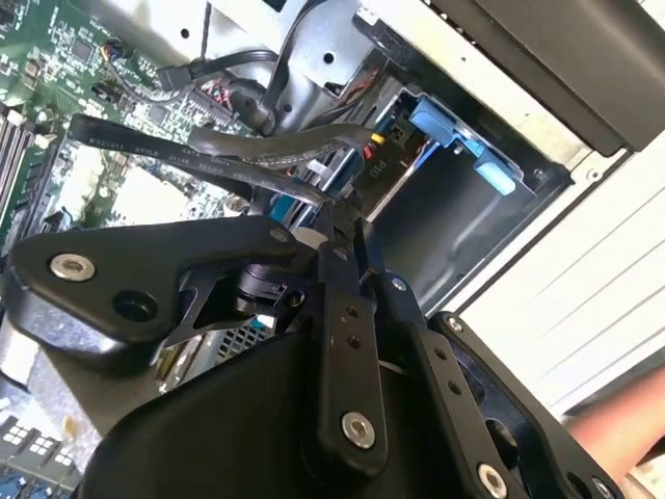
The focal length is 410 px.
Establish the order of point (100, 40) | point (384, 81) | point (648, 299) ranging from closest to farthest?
1. point (384, 81)
2. point (100, 40)
3. point (648, 299)

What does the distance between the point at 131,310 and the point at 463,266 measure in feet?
0.481

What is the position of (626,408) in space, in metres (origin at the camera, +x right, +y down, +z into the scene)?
(0.308, 0.167, 0.426)

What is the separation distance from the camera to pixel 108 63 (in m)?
0.267

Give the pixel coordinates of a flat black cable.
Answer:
[209,146]

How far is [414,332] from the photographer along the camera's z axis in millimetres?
95

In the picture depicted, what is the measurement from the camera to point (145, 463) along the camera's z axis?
0.053m

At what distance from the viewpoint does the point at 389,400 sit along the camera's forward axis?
0.081 meters

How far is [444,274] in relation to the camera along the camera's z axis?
0.638 ft

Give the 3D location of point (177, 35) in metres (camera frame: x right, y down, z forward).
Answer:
(-0.103, -0.142, 0.273)

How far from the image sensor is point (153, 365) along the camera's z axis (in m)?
0.071

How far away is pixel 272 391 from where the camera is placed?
0.073 metres

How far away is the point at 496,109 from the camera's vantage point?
5.17 inches

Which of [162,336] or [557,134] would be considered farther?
[557,134]

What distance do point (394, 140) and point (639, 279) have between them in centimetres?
31.6

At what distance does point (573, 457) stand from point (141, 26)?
32.0 cm

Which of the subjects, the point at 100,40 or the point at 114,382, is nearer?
the point at 114,382

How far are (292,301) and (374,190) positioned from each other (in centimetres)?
6.9
